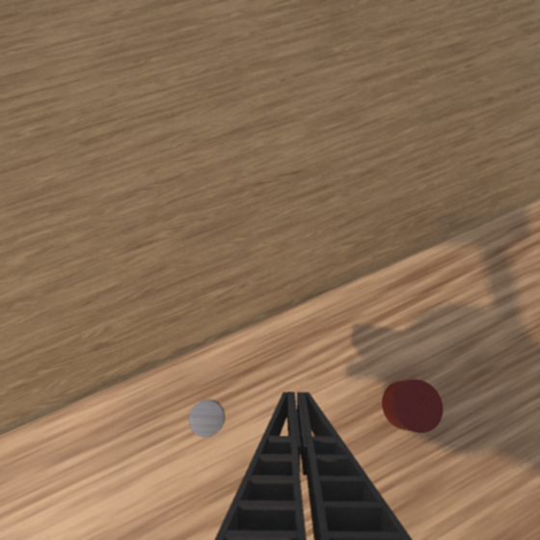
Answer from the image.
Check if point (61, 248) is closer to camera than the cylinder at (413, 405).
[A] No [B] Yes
[A]
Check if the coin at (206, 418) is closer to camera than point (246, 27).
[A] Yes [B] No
[A]
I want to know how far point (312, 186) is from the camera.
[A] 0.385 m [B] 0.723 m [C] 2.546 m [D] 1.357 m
[D]
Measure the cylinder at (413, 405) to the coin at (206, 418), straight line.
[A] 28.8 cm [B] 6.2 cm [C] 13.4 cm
[C]
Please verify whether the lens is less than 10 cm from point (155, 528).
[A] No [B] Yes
[A]
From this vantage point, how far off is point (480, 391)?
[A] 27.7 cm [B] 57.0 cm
[A]
